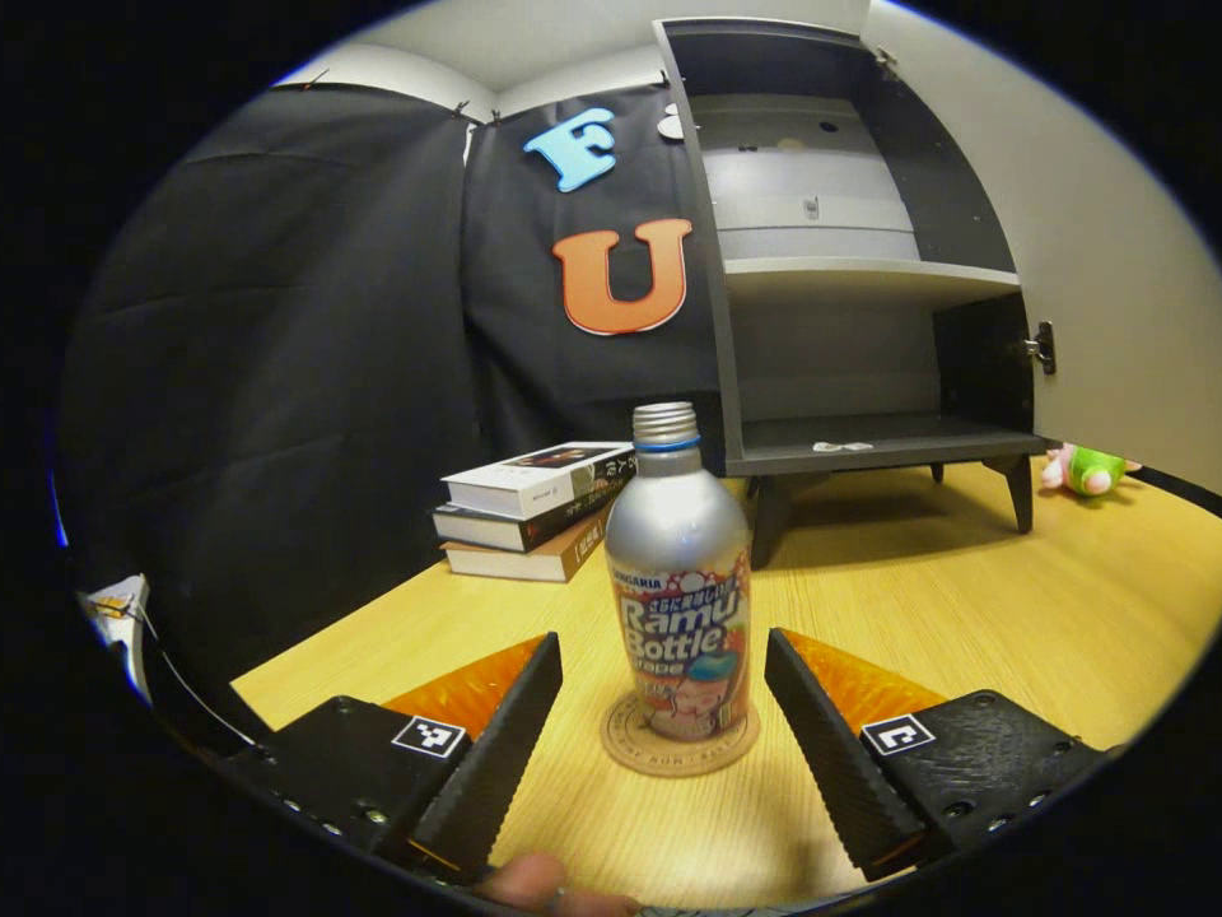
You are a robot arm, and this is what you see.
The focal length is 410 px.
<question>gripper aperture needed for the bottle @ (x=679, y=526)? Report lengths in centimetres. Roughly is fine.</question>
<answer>Close to 6 cm.</answer>
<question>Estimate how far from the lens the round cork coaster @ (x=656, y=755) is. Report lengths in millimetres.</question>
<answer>Somewhere near 175 mm.</answer>
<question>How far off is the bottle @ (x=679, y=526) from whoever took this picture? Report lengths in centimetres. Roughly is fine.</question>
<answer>Approximately 15 cm.</answer>
